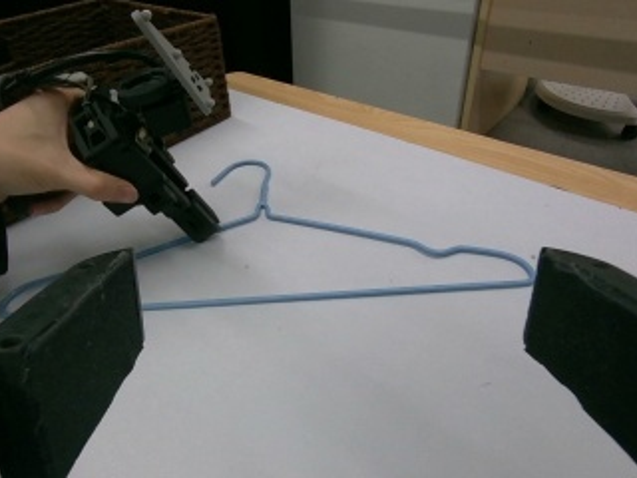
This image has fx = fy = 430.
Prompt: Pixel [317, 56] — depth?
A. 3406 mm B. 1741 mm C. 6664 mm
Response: B

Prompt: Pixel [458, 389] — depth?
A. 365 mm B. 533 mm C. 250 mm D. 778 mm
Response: C

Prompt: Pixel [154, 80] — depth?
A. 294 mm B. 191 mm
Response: A

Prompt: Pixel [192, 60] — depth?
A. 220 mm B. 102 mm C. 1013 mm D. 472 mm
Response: D

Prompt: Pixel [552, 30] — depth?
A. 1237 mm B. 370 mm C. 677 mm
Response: A

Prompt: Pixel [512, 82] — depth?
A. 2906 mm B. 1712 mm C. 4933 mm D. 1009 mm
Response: B

